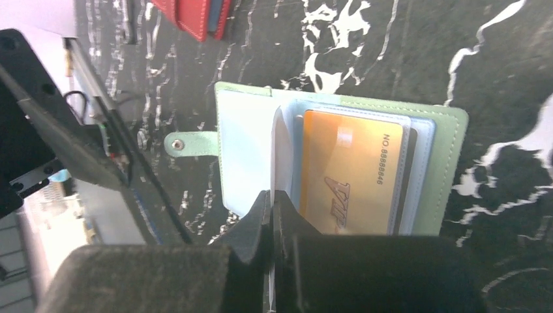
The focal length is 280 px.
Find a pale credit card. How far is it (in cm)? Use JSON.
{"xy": [352, 145], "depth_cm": 13.5}
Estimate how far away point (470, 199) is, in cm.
12.1
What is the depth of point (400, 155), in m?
0.123
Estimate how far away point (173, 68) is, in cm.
29.5
